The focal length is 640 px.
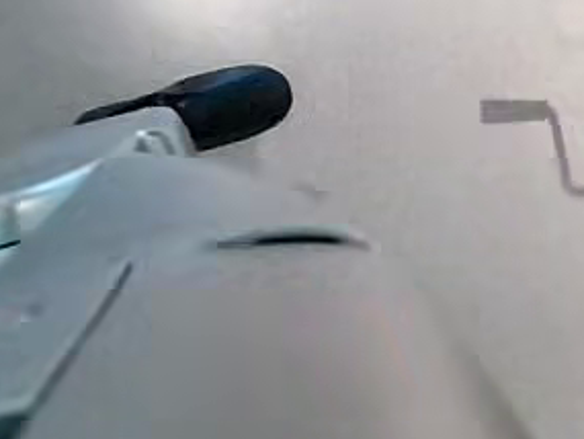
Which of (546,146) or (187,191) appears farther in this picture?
(546,146)

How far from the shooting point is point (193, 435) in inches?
3.95

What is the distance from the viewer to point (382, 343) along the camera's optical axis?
0.398 ft

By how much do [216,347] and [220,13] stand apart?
0.507 meters

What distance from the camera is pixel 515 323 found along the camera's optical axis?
65.3cm

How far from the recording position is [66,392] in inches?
4.41

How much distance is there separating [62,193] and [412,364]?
0.702 feet

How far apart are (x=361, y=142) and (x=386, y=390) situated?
50.8 centimetres

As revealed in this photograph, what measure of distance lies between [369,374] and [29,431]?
51 mm

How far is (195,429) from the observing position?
101 mm

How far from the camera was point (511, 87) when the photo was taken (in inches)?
24.34

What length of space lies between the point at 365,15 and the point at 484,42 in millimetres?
124

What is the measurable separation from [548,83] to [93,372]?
0.610 meters

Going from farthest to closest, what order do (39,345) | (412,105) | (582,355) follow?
(582,355), (412,105), (39,345)

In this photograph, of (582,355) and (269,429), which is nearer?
(269,429)

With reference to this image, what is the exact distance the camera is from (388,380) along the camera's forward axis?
0.370 feet

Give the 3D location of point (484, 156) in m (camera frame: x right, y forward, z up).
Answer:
(0.193, 0.624, 0.062)

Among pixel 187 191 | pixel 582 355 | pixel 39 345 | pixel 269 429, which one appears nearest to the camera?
pixel 269 429

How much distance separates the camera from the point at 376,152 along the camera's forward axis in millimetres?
609

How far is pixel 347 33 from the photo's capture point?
1.934 ft

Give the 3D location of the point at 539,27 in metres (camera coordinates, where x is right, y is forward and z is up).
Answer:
(0.252, 0.612, 0.197)

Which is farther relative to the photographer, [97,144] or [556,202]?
[556,202]

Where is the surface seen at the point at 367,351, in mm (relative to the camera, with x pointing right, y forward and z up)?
(14, 117, -24)
